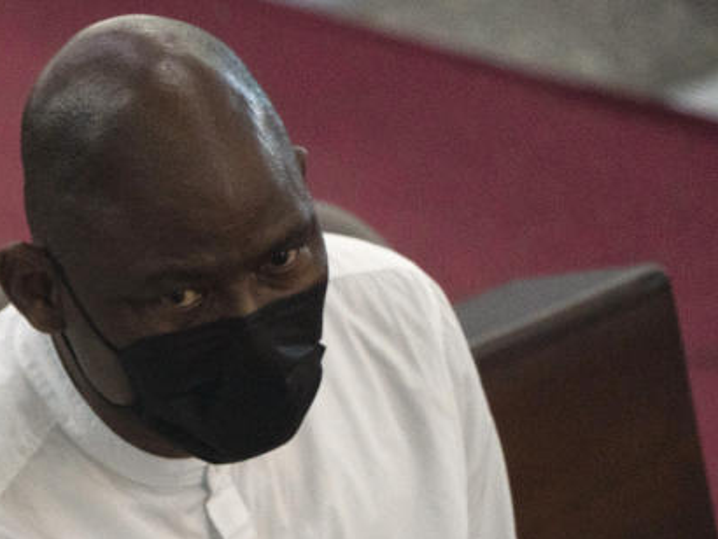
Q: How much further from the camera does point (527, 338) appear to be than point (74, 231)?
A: approx. 1.1 feet
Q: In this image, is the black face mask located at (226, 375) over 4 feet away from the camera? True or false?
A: true
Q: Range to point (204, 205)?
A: approx. 5.9 feet
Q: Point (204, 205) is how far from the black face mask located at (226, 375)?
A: approx. 0.3 feet
